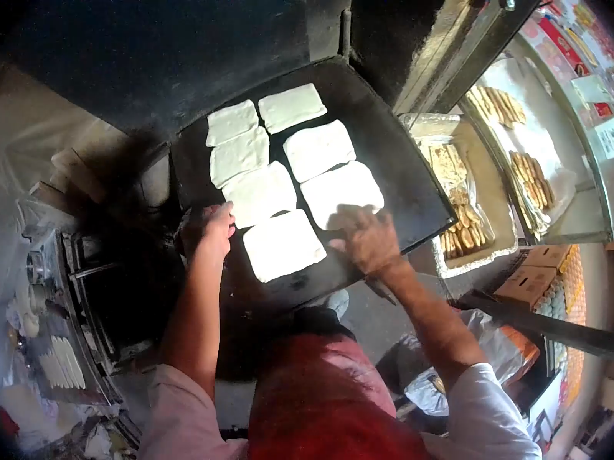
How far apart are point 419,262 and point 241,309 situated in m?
1.621

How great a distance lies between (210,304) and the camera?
1.064 feet

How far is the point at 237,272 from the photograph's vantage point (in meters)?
0.520

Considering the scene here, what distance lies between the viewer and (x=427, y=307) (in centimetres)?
30.3

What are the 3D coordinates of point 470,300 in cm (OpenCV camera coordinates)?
(94.7, 40.6, 108.2)

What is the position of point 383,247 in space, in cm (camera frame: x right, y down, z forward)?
(13.6, 3.2, 40.6)

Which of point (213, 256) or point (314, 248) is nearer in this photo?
point (213, 256)

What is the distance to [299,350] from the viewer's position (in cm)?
58.6

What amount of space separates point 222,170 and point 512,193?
3.181 feet

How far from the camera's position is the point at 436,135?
0.834 metres

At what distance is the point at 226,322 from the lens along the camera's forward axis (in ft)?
1.676

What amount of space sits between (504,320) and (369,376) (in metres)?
0.758

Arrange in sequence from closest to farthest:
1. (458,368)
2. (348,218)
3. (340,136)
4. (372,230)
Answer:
(458,368)
(372,230)
(348,218)
(340,136)

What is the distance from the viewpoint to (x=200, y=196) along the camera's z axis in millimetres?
563

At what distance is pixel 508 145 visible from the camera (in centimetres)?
56.4

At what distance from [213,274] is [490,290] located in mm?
1439

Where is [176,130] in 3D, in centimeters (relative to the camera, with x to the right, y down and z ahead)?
(-39.9, -30.6, 59.2)

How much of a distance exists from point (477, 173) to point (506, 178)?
19.7 cm

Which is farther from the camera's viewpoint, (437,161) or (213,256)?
(437,161)

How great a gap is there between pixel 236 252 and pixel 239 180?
0.564 feet

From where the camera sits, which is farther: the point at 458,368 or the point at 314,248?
the point at 314,248

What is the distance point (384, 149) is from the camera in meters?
0.525

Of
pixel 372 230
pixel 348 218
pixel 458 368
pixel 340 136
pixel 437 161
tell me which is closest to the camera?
pixel 458 368
